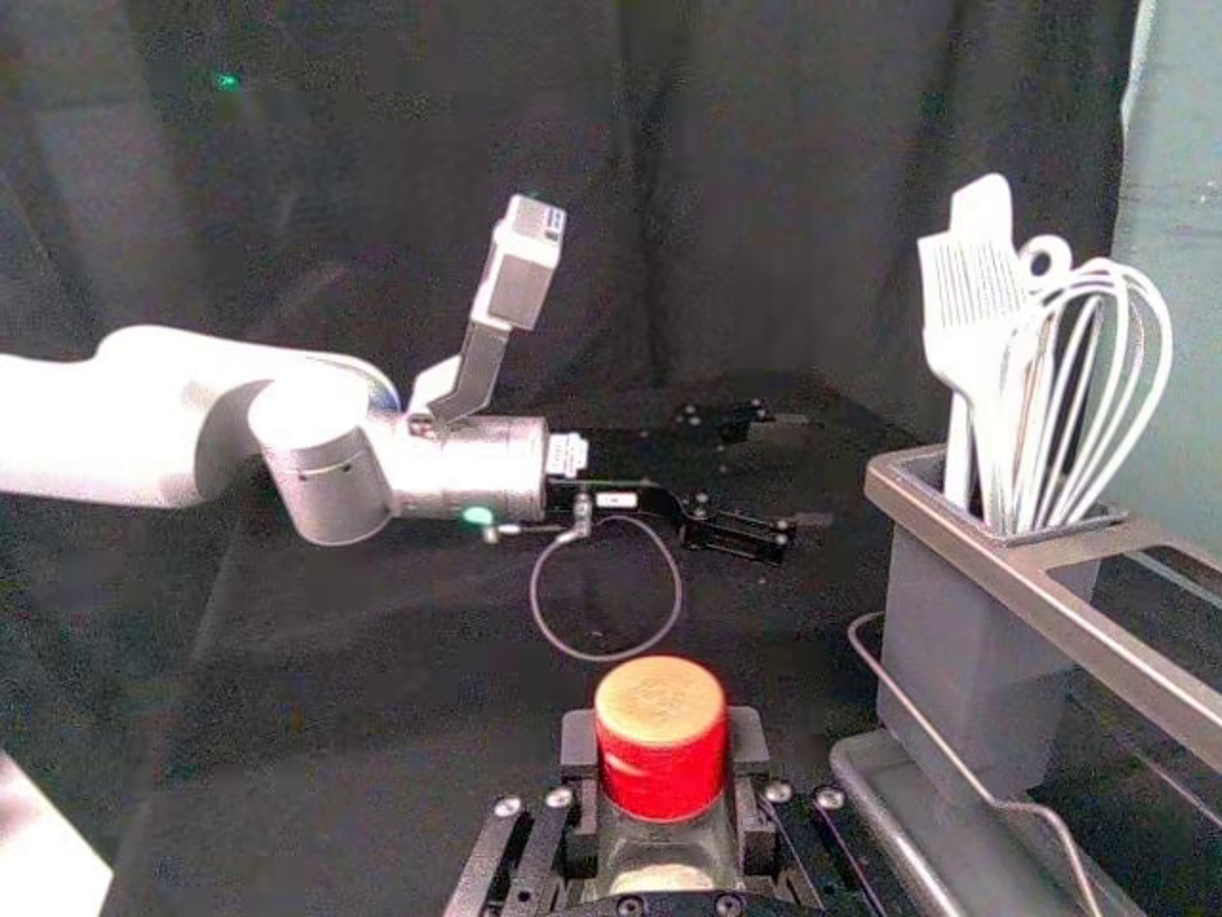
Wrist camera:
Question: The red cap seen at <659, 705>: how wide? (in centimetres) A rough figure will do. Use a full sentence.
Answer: The true width of the red cap seen at <659, 705> is 3 cm.

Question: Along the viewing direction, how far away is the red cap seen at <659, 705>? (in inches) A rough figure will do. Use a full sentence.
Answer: The distance between the lens and the red cap seen at <659, 705> is 6 in.

